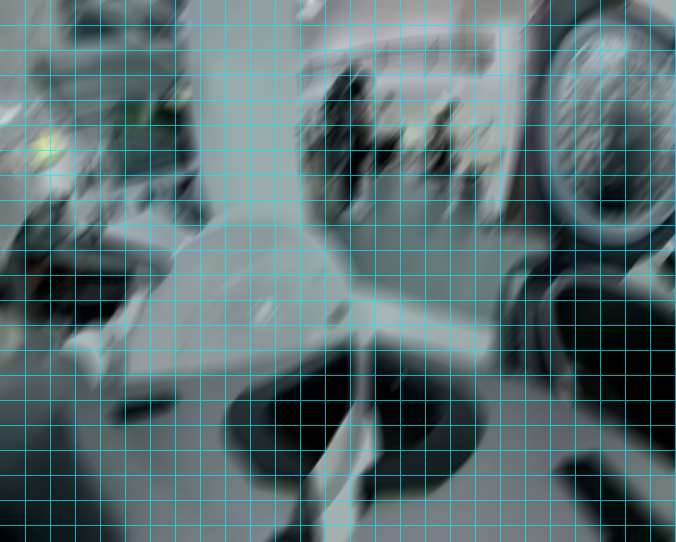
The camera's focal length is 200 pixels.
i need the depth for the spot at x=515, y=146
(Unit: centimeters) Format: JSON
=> {"answer_cm": 120.8}
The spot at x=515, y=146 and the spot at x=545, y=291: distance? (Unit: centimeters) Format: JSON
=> {"answer_cm": 207.9}
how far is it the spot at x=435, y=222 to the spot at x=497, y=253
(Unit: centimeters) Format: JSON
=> {"answer_cm": 71.7}
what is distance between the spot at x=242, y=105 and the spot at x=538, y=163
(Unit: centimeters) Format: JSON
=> {"answer_cm": 56.3}
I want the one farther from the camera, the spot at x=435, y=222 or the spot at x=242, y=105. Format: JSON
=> {"answer": "spot at x=435, y=222"}
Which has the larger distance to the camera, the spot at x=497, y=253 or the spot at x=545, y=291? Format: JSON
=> {"answer": "spot at x=497, y=253"}
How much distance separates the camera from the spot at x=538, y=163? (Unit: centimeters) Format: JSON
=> {"answer_cm": 11.3}
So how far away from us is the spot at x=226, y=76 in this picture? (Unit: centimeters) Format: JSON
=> {"answer_cm": 30.8}
